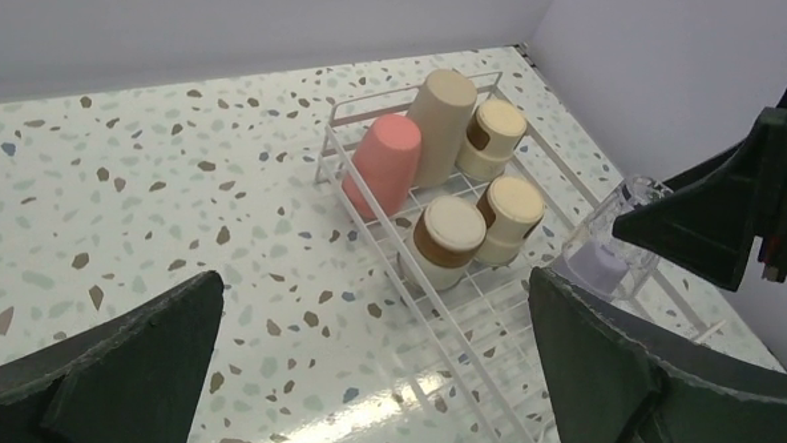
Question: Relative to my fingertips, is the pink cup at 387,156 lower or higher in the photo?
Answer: In the photo, the pink cup at 387,156 appears higher than the fingertips.

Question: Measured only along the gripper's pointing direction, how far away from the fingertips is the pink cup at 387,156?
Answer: For the fingertips to be even with the pink cup at 387,156, the arm must advance 11.8 in.

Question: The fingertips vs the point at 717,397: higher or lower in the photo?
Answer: The fingertips are higher in the photo.

